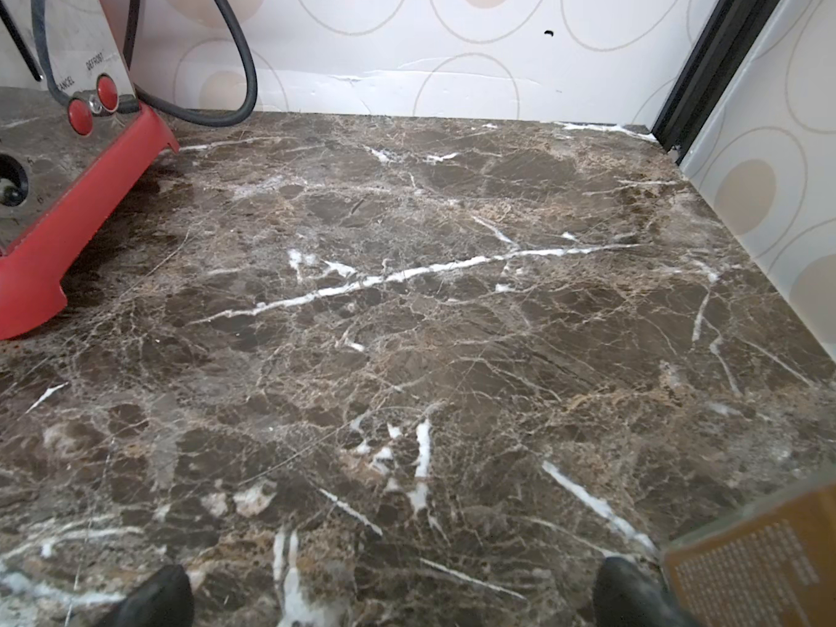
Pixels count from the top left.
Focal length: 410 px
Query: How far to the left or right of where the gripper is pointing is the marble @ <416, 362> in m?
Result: 0.011 right
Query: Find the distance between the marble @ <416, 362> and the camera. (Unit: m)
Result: 0.210
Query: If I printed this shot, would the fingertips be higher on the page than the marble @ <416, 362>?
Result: no
